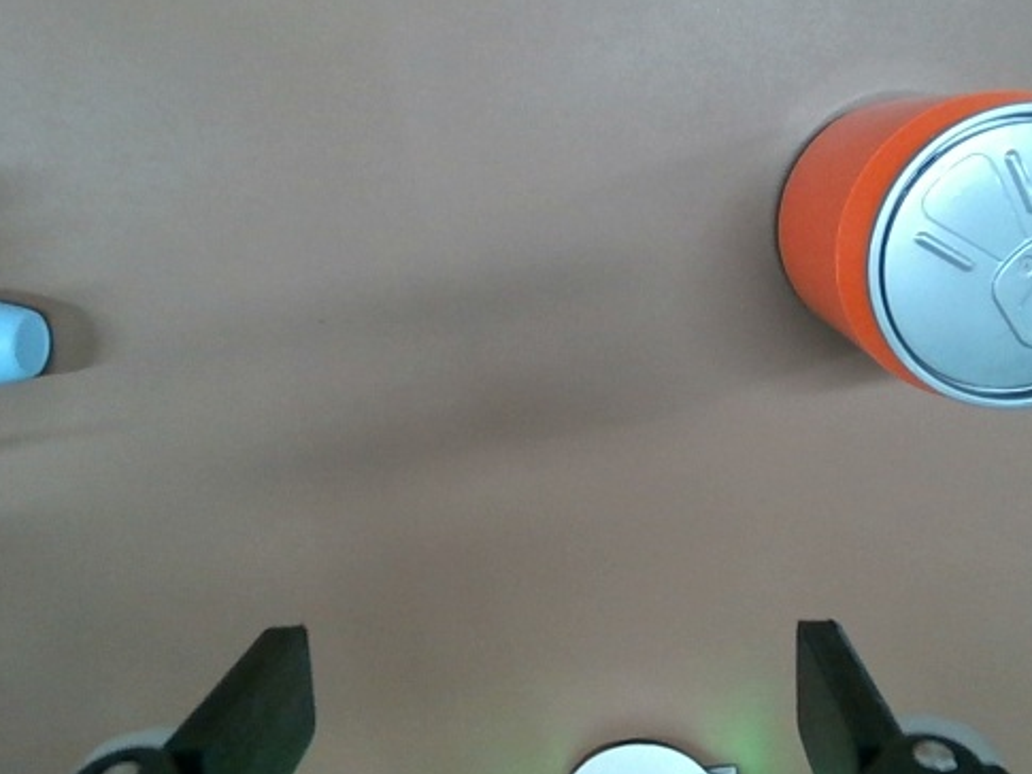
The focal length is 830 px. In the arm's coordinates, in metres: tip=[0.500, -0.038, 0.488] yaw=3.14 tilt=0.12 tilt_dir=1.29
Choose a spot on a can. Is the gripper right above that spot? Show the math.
Can: pixel (979, 237)
Spot straight below the gripper: (609, 269)
Offset right in the image: about 0.198 m
Offset up in the image: about 0.045 m
Image right, in the arm's axes = (cos(yaw), sin(yaw)) = (cos(3.14), sin(3.14)) = (-1.000, 0.002)
Image up, in the arm's axes = (-sin(yaw), cos(yaw)) = (-0.002, -1.000)
Move = offset right * image right + offset up * image up = 0.198 * (-1.000, 0.002) + 0.045 * (-0.002, -1.000) = (-0.198, -0.045) m
New position = tip + move = (0.500, -0.038) + (-0.198, -0.045) = (0.302, -0.083) m
Distance to move = sqrt((-0.198)^2 + (-0.045)^2) = 0.203 m
Lined up (within 0.02 m)? 0.203 >= 0.02, so no
